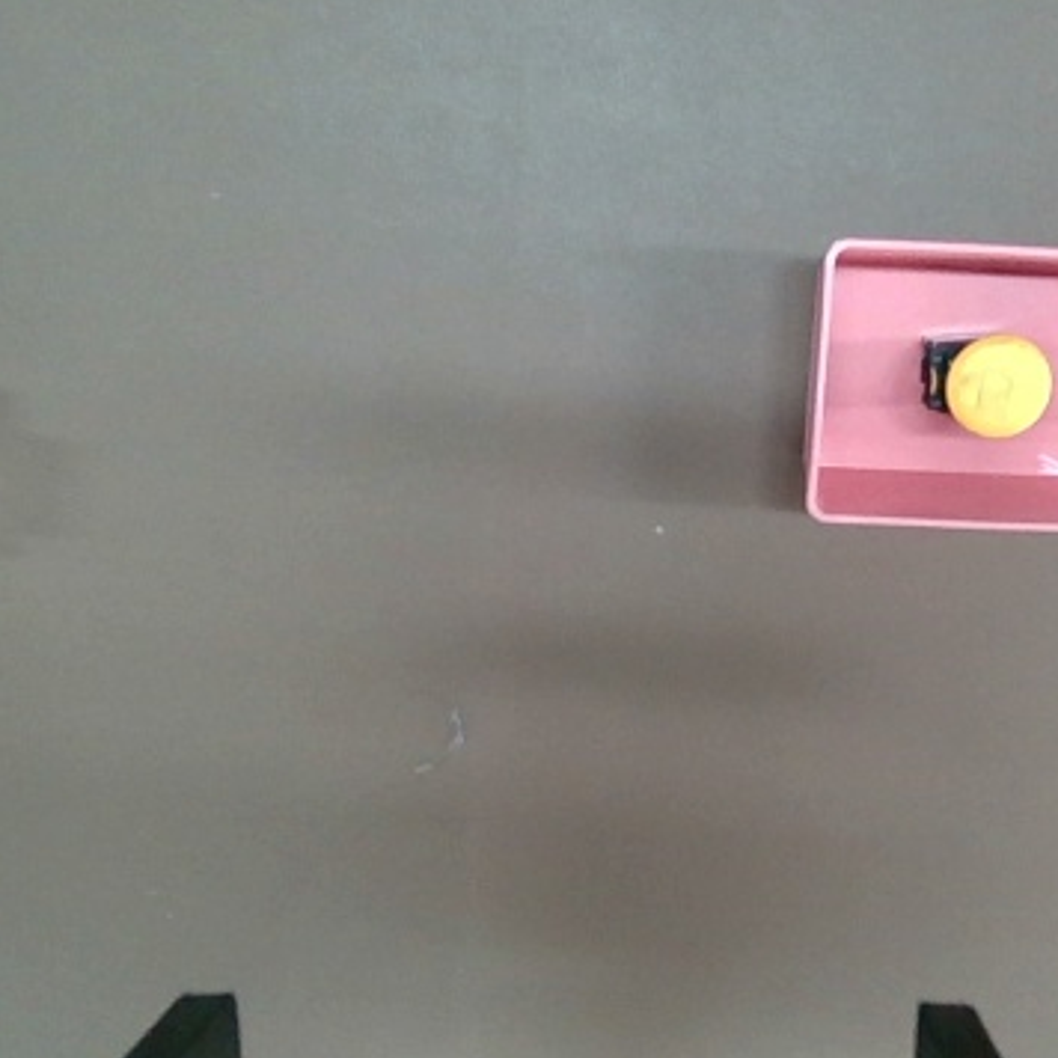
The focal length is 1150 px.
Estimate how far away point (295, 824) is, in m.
0.571
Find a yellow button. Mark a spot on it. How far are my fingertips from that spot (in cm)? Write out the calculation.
Where the fingertips would meet: at (588, 1032), depth ≈ 16.4 cm
Yellow button: at (997, 384), depth ≈ 43.0 cm
Ahead = object depth - fingertip depth = 43.0 - 16.4 = 26.6 cm
Right of the fingertips ≈ 13.5 cm
Down from the fingertips ≈ -14.6 cm
Total distance = √(ahead² + right² + down²) = √(26.6² + 13.5² + (-14.6)²) = 33.2 cm
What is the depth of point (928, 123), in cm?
47.7
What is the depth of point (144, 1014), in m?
0.604
